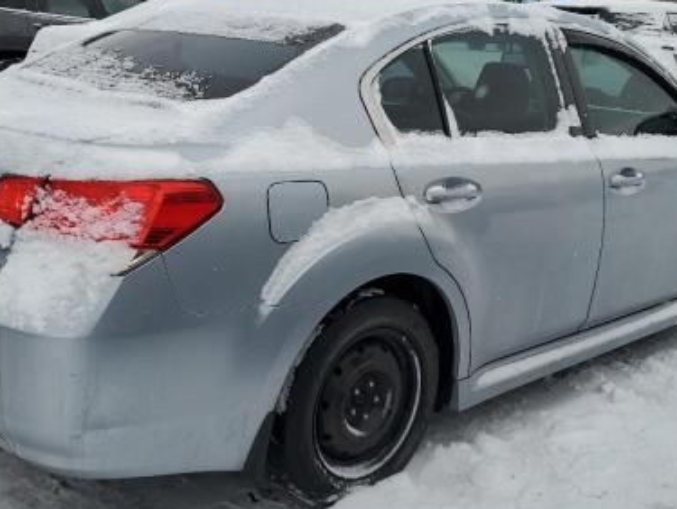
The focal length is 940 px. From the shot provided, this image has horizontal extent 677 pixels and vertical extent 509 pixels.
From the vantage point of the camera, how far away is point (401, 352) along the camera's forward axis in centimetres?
316

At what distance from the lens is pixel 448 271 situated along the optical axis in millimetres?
3122

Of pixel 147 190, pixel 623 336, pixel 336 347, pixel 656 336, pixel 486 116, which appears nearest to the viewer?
pixel 147 190

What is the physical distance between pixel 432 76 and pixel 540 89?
611 millimetres

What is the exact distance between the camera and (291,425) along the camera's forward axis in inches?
112

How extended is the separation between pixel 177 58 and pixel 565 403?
2.13m

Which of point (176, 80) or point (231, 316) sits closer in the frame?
point (231, 316)

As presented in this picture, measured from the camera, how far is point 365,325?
9.61ft

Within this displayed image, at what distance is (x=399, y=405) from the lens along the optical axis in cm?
321

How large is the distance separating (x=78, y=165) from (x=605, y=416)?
96.4 inches

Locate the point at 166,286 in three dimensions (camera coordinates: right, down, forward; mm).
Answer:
(-439, 81, 2430)

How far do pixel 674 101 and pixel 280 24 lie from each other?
2052mm

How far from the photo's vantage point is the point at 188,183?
2.48 metres

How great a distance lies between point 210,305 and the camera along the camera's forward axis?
251 centimetres

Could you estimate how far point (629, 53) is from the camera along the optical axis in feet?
13.6

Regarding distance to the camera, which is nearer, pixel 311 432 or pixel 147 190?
pixel 147 190

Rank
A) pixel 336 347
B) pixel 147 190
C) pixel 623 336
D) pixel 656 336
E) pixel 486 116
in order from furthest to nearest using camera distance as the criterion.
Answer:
1. pixel 656 336
2. pixel 623 336
3. pixel 486 116
4. pixel 336 347
5. pixel 147 190

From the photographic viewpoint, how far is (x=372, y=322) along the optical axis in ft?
9.68

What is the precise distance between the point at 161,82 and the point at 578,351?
1965 mm

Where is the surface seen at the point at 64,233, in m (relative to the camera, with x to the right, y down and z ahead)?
(-0.70, -0.05, 2.42)

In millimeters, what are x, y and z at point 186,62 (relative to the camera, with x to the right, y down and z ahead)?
(-514, -653, 3207)

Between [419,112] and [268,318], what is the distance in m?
0.97

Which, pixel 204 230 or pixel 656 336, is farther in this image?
pixel 656 336
